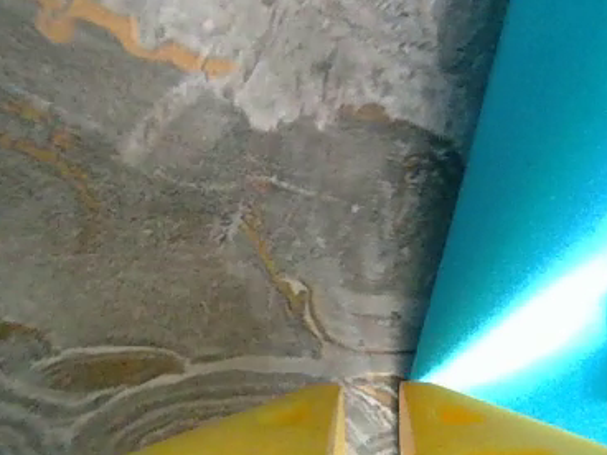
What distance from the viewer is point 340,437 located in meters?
0.084

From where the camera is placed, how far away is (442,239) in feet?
0.333

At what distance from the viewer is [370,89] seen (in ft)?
0.271

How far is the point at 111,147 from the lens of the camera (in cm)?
6.7

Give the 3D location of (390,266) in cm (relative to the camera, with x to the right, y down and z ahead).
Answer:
(1.3, 0.6, 9.7)

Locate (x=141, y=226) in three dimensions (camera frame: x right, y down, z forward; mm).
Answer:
(-17, 0, 72)

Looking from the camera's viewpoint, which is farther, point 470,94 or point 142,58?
point 470,94

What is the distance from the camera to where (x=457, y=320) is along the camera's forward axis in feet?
0.340

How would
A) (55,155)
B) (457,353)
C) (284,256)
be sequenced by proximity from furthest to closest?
(457,353)
(284,256)
(55,155)

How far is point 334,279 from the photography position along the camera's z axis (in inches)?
3.58

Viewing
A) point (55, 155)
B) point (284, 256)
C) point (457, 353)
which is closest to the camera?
point (55, 155)

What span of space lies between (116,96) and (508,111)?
55 mm

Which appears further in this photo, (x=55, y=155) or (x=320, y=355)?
(x=320, y=355)

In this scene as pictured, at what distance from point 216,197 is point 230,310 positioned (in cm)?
1.6

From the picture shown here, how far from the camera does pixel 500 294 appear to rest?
0.340 ft

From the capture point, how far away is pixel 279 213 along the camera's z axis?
82 mm

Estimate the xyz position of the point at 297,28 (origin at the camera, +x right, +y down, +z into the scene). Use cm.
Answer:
(-0.1, -2.3, 7.4)

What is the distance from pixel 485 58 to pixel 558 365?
68 millimetres

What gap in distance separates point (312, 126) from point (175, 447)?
4.0cm

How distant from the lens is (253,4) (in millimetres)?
70
